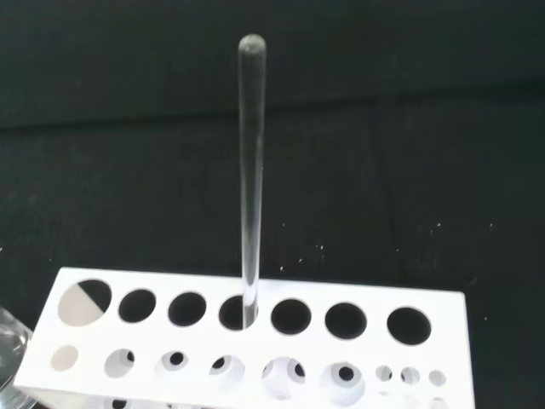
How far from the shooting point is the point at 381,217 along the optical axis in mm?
413

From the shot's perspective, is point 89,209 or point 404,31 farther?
point 404,31

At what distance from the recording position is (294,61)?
539 millimetres

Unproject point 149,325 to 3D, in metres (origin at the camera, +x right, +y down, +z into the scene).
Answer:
(-0.067, 0.064, 0.278)

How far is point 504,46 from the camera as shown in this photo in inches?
20.51

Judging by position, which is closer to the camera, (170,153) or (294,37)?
(170,153)

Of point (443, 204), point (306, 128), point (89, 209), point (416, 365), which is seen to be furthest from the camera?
point (306, 128)

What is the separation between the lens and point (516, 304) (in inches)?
14.18

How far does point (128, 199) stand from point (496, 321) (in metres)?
0.304

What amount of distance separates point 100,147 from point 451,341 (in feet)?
1.197

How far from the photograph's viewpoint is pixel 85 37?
60.0cm

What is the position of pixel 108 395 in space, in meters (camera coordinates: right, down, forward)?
(-0.082, 0.094, 0.258)

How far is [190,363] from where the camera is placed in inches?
10.38

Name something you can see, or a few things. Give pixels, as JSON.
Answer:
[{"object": "clear glass rod", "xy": [250, 179]}]

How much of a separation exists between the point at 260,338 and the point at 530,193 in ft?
0.875

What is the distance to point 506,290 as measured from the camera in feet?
1.204

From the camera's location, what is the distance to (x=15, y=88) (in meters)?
0.557

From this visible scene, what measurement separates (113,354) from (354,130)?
292 millimetres
